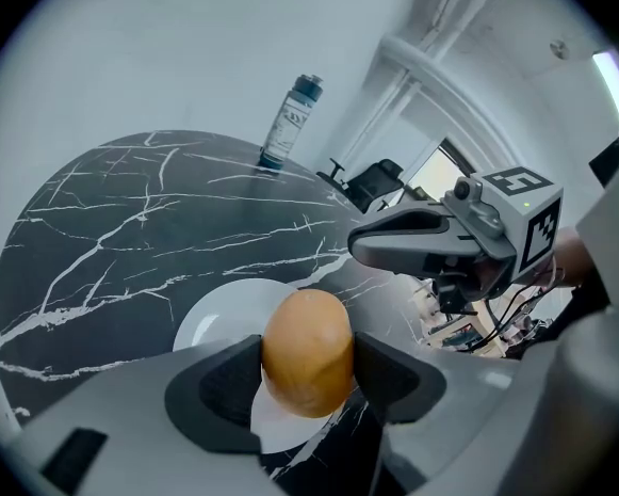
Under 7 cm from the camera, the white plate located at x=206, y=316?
no

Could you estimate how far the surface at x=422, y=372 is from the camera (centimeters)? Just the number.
3.9

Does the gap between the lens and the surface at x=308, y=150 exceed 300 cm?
no

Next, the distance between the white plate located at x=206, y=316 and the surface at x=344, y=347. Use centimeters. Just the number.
11.3

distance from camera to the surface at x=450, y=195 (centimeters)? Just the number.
13.0

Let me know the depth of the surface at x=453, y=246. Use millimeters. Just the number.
96

